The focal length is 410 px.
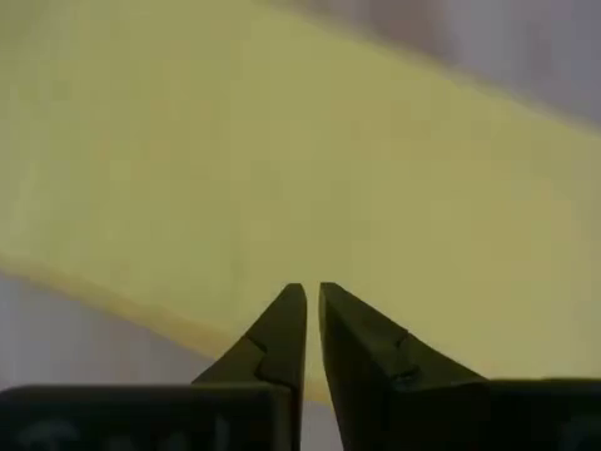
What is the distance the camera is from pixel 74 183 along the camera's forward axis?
15.8 centimetres

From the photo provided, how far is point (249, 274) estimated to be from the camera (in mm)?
162

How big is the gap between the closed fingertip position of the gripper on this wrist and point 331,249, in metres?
0.060

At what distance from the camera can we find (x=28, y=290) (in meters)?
0.149

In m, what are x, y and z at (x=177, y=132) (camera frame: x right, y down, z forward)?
(-0.052, -0.039, 0.167)

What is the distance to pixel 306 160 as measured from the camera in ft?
0.565

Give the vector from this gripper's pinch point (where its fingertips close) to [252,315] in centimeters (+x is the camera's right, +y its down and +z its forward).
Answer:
(-2.0, 1.6, 5.0)

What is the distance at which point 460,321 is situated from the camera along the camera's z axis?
0.171 meters

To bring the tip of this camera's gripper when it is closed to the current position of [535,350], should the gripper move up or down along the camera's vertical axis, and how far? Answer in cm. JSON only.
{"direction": "down", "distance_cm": 3.2}

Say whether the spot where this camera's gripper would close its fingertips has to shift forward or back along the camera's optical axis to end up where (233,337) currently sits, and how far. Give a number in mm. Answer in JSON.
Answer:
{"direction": "forward", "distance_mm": 47}

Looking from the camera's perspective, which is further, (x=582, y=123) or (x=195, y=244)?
(x=582, y=123)

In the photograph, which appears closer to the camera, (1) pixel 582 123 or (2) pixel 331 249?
(2) pixel 331 249

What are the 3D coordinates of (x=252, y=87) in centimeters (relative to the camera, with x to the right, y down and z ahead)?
(-2.1, -5.9, 17.4)

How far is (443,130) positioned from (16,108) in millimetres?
181

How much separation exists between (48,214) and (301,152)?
106mm

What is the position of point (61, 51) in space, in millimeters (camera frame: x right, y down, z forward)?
(-102, -74, 165)

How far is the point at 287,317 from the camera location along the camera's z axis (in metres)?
0.082

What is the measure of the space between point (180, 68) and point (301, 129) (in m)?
0.058

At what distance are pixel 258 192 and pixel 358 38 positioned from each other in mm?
84

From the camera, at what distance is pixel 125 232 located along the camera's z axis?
15.8cm

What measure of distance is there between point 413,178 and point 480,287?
52mm

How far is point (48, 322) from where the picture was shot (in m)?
0.149

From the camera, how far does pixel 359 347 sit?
0.071 m

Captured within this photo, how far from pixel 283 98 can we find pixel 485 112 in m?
0.089
